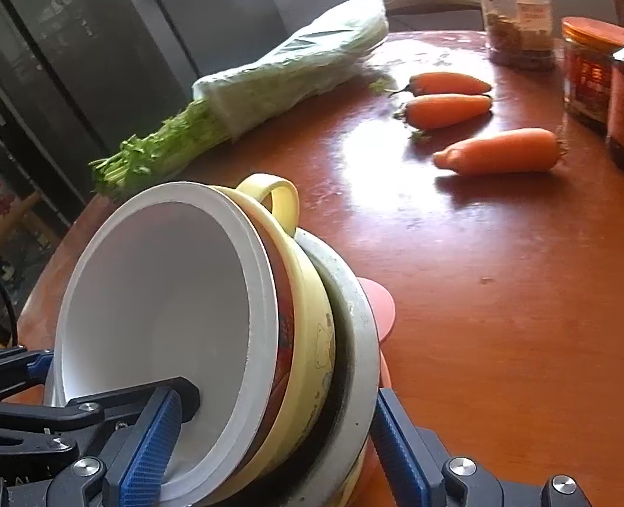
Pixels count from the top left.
Question: camera to the spot at pixel 77,308 longer than camera to the yellow handled bowl located at 308,320?
(A) No
(B) Yes
Answer: B

Question: how far between the spot at pixel 27,157 and the yellow handled bowl located at 308,320
(A) 276 centimeters
(B) 690 centimeters
(C) 175 centimeters
(D) 437 centimeters
Answer: C

Question: Please report how much more distance separates the camera from the spot at pixel 341,189 than from the spot at pixel 432,350.
(A) 11 centimeters
(B) 7 centimeters
Answer: A

Question: dist the spot at pixel 341,189 to the spot at pixel 432,350?
(A) 6 centimeters
(B) 10 centimeters
(C) 15 centimeters
(D) 4 centimeters
Answer: C

Question: What depth does the camera see the spot at pixel 27,157 at?
(A) 123 centimeters
(B) 68 centimeters
Answer: A

